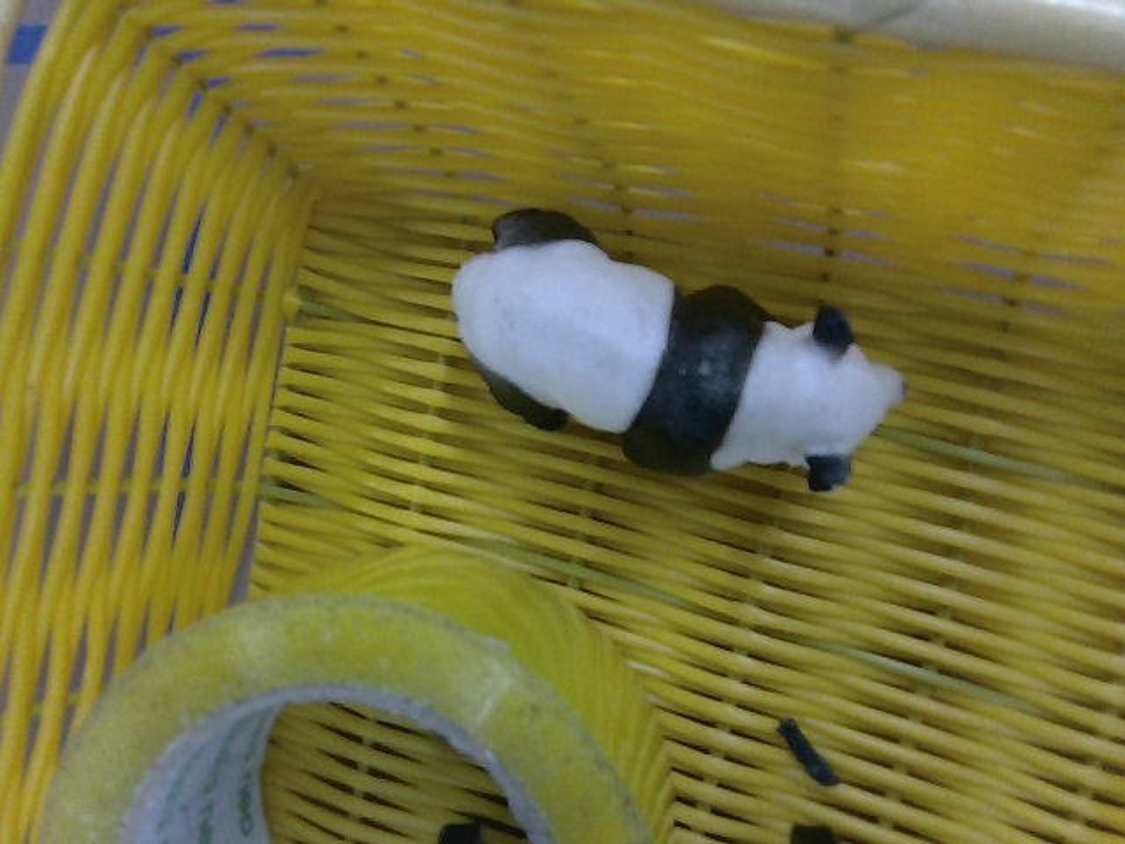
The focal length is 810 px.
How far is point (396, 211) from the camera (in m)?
0.188
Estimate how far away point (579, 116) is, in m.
0.147
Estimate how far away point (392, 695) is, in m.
0.137
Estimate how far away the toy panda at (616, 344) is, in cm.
14.6
